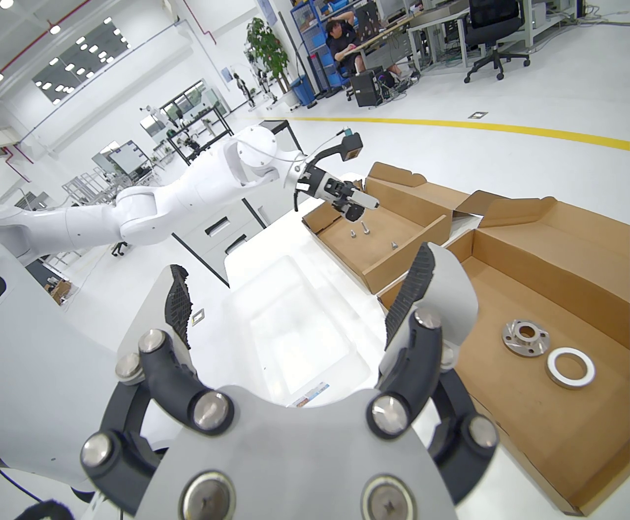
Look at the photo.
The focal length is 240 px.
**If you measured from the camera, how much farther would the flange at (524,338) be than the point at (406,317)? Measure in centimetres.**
22.2

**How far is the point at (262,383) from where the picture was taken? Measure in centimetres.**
47.0

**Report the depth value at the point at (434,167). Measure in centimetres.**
184.4

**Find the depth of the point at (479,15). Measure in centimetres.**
226.0

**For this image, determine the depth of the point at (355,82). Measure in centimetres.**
343.2

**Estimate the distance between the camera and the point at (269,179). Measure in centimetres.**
47.3

